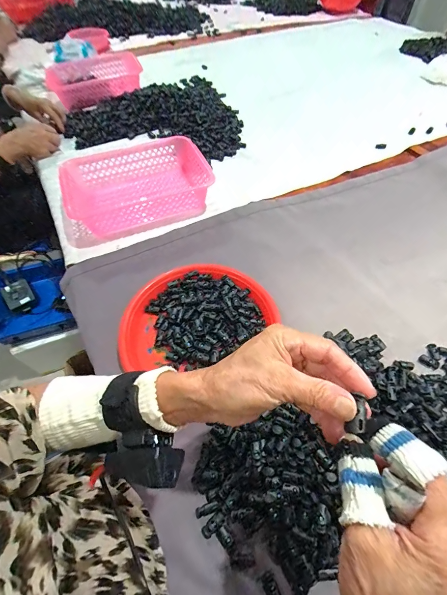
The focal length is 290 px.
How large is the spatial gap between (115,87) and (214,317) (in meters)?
1.005

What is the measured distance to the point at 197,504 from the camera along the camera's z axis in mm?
365

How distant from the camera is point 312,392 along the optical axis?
0.668 ft

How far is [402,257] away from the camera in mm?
603

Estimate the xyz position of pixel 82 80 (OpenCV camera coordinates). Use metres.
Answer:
(-0.512, -0.792, 1.071)

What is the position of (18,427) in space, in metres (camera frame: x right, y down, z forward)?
(-0.181, 0.115, 0.260)

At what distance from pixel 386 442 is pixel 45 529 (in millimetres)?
292

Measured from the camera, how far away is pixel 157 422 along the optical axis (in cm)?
24.0

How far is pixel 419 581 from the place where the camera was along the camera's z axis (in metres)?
0.143

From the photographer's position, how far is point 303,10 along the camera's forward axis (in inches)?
62.20

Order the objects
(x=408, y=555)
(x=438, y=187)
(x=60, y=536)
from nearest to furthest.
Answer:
(x=408, y=555) < (x=60, y=536) < (x=438, y=187)

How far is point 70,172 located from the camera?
67.9 centimetres

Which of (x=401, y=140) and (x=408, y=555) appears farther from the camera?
(x=401, y=140)

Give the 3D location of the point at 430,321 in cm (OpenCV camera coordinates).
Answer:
(35.9, 4.1, 51.0)

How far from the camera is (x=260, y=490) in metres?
0.359

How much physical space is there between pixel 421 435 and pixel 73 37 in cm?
172.3

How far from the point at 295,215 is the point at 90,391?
529 mm

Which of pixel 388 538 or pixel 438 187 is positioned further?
pixel 438 187

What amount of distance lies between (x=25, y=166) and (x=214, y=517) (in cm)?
98.9

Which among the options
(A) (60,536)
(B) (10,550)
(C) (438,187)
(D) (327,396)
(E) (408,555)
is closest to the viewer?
(E) (408,555)

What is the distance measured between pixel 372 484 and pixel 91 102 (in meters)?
1.298

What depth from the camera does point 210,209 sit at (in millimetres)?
693
